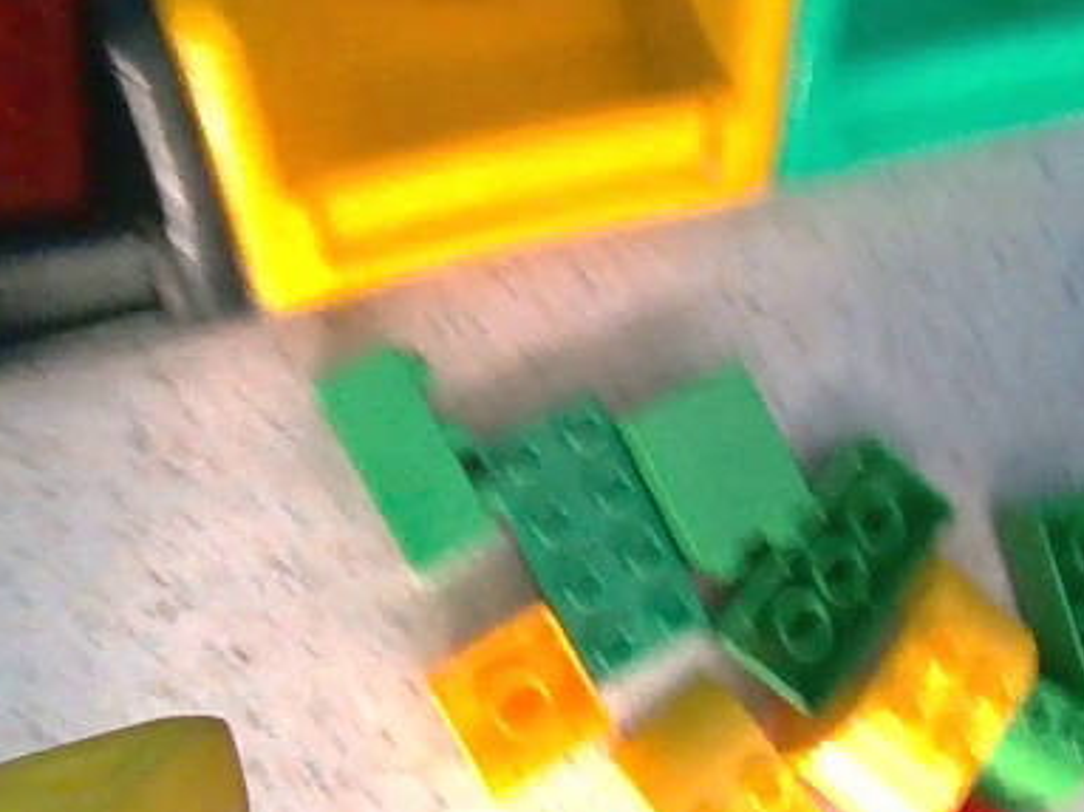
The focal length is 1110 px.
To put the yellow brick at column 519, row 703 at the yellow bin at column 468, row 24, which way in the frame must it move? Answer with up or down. Up
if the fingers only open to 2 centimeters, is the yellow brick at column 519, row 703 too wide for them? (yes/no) Yes
